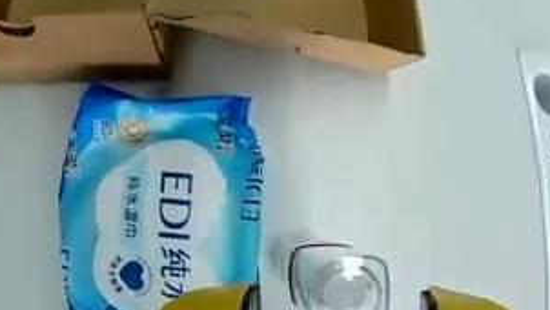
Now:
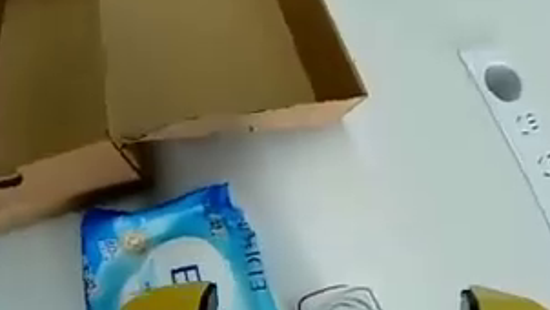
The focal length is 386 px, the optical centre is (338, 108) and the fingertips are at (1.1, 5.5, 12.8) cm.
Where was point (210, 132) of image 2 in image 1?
[251, 38]
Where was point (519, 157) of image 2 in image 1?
[542, 174]
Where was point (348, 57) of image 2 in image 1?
[416, 11]
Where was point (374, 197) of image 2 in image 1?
[394, 162]
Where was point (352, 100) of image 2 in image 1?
[408, 56]
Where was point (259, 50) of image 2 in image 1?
out of view
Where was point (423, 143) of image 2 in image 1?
[458, 125]
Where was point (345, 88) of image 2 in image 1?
[403, 41]
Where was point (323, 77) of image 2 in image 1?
[382, 23]
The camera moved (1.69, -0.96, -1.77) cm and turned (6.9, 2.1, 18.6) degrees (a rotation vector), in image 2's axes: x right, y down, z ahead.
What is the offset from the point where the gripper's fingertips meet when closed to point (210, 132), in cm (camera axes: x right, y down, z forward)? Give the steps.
In image 1: (251, 38)
Lens distortion: too large to triangulate
Estimated depth ≈ 20.9 cm
Right of the camera ≈ -7.2 cm
Down from the camera ≈ 1.3 cm
From the fingertips = (right, down, depth) - fingertips = (-7.2, 1.3, 20.9) - (1.1, 5.5, 12.8) = (-8.3, -4.2, 8.1) cm
Between the fingers? no
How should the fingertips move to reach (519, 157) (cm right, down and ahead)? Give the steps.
In image 1: (542, 174)
Lens distortion: too large to triangulate
Estimated depth ≈ 30.7 cm
Right of the camera ≈ 15.8 cm
Down from the camera ≈ 4.3 cm
From the fingertips = (right, down, depth) - fingertips = (15.8, 4.3, 30.7) - (1.1, 5.5, 12.8) = (14.7, -1.2, 17.9) cm
Between the fingers? no
